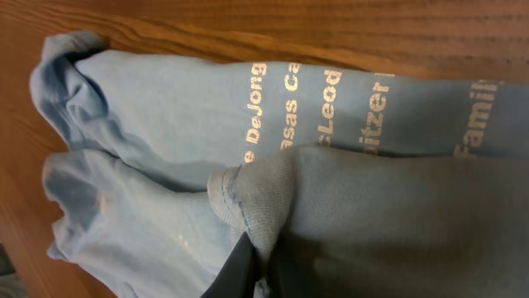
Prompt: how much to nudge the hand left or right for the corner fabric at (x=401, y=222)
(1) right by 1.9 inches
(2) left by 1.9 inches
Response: (1)

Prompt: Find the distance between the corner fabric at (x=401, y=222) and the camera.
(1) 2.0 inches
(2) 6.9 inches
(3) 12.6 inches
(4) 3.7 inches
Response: (4)

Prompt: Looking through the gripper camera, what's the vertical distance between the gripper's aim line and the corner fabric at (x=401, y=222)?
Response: Up by 0.3 inches.

